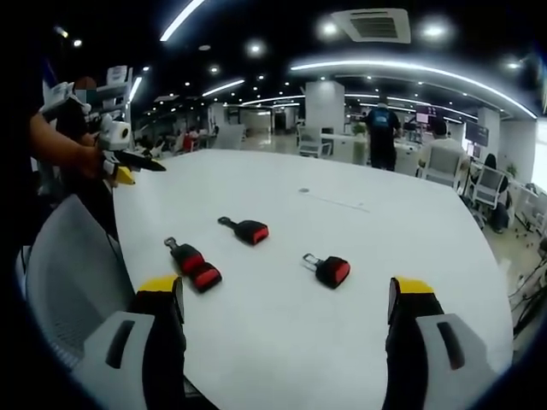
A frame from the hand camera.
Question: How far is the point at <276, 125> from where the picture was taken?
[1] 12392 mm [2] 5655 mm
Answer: 2

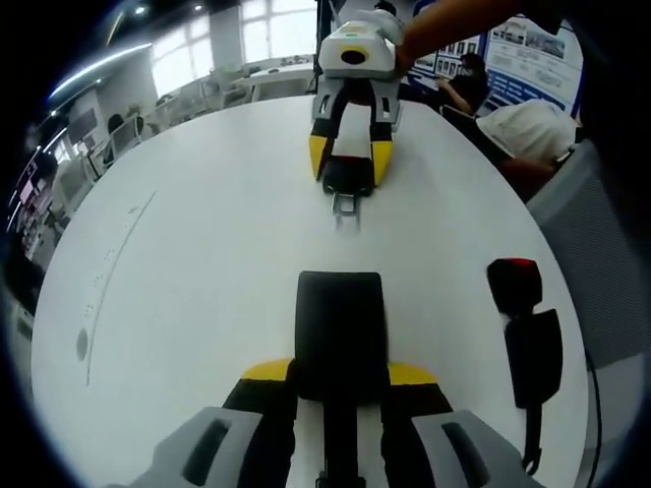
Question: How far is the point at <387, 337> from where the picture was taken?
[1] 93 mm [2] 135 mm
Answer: 2

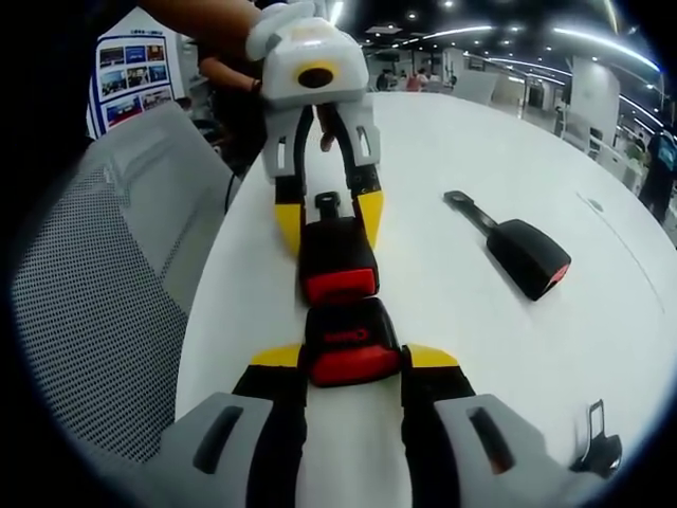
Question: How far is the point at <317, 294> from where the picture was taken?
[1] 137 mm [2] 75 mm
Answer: 1

